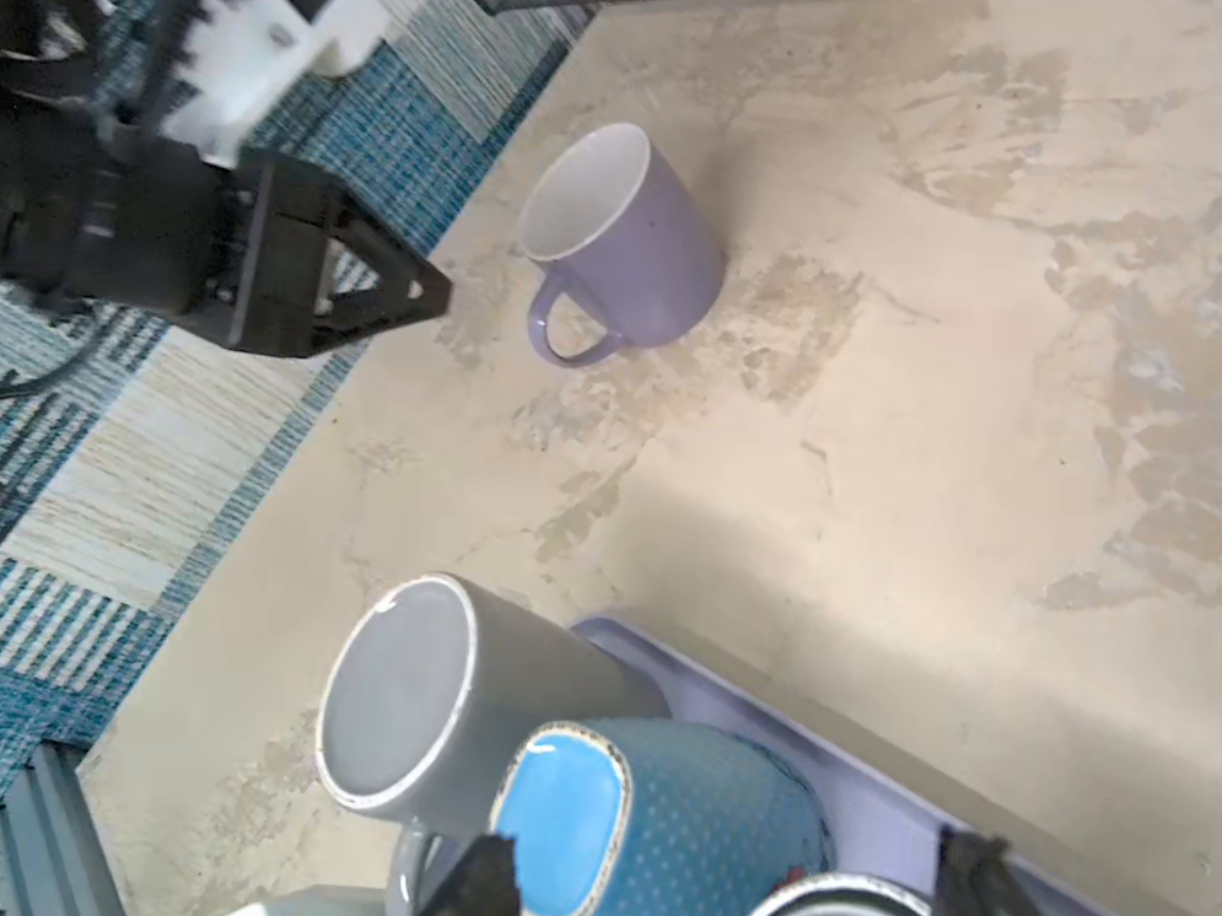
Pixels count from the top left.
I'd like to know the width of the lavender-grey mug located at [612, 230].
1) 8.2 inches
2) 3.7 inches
2
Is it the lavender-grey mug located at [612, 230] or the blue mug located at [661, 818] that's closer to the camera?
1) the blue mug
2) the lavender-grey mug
1
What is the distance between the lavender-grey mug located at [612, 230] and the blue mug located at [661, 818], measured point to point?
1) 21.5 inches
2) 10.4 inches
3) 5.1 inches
2
